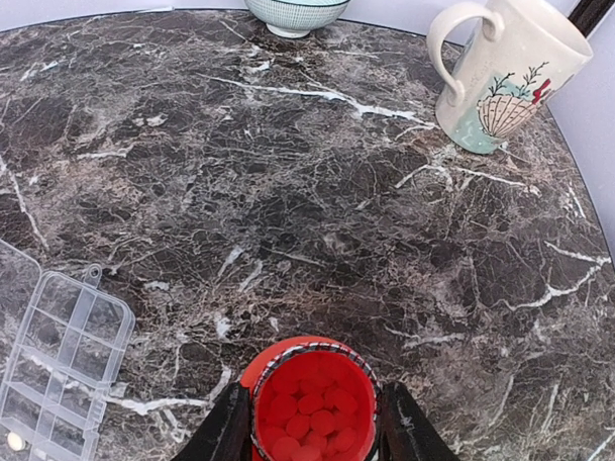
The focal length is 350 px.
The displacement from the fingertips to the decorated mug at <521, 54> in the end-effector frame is 0.144 metres right, 0.112 metres up and 0.163 metres forward.
